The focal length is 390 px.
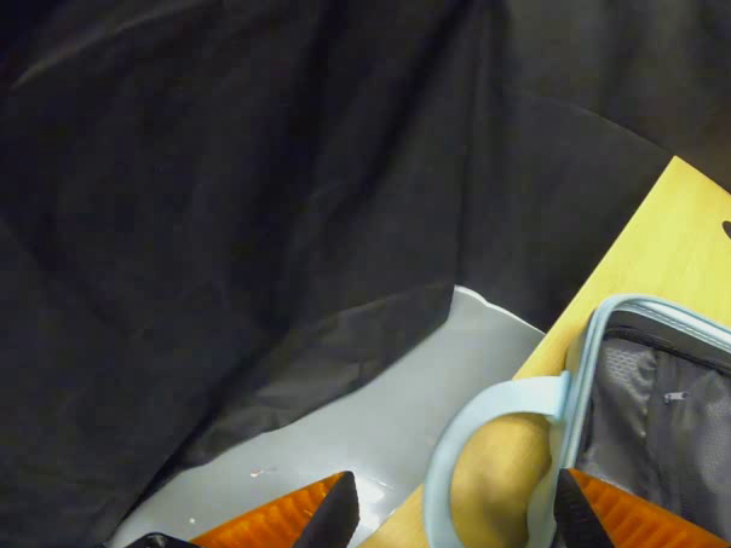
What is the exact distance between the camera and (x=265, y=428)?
2.610 feet

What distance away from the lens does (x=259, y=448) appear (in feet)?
2.687

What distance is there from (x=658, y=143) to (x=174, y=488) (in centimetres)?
133.3

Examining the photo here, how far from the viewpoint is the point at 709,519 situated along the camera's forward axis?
0.115m

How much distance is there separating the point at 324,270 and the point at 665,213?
0.499 metres

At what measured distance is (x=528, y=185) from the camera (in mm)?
696

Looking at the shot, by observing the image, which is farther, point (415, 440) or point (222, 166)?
point (415, 440)

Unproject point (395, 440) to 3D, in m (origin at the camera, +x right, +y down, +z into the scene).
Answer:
(0.054, 0.435, 0.818)

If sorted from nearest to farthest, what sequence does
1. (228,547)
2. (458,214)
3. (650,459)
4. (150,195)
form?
(228,547)
(650,459)
(150,195)
(458,214)

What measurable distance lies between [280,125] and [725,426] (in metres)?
0.507

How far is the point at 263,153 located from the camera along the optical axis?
1.325ft

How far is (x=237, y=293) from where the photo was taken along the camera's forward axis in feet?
1.716

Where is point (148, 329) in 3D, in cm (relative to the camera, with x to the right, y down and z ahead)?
(-28.6, 6.7, 44.2)

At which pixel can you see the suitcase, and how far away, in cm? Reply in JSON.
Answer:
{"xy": [694, 453], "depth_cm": 15.1}

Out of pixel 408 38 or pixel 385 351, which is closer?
pixel 408 38

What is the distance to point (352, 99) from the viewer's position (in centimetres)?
43.4

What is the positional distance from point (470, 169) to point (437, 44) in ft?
1.128

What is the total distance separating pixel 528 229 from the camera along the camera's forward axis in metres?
0.777
